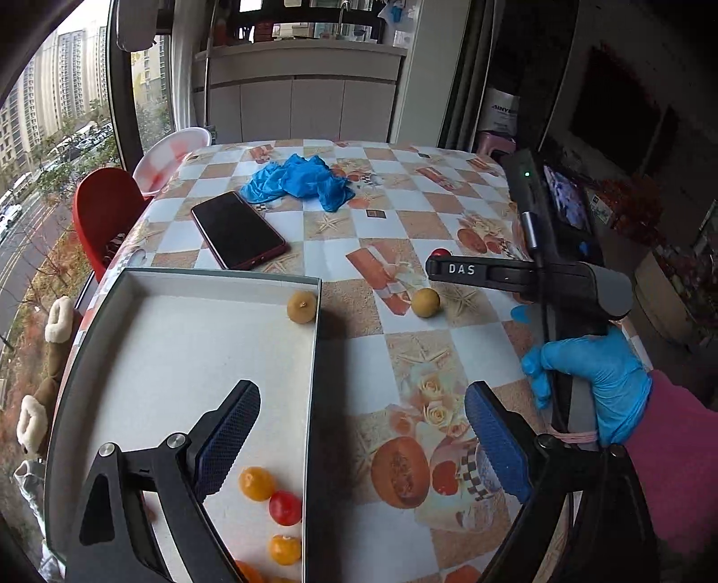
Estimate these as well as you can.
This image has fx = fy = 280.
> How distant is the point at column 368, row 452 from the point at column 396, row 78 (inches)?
66.8 in.
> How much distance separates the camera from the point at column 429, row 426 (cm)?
19.0 cm.
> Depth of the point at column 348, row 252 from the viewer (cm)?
29.9 cm.
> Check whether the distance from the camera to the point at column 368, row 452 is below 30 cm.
Yes.
